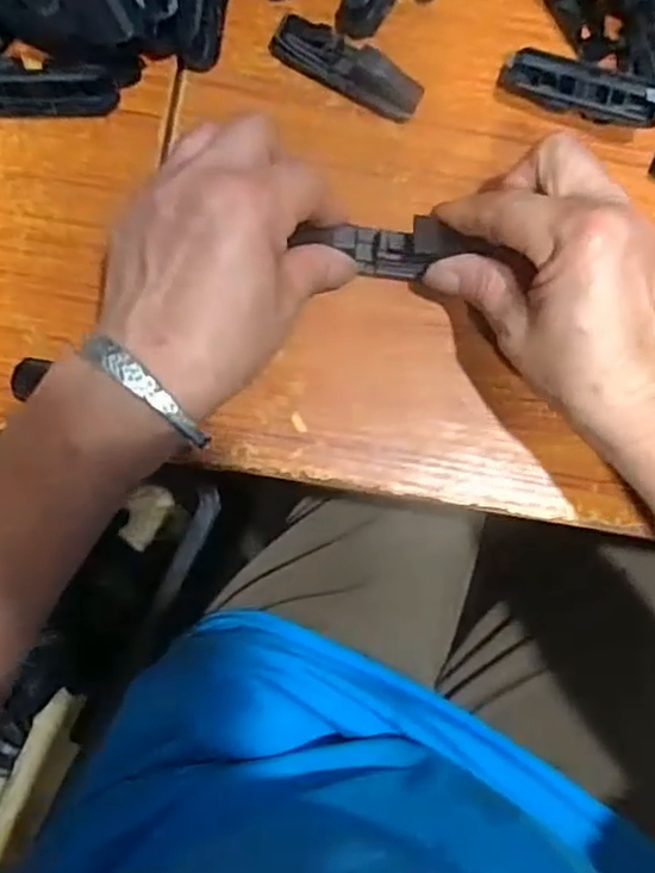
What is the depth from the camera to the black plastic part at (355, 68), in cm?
36.3
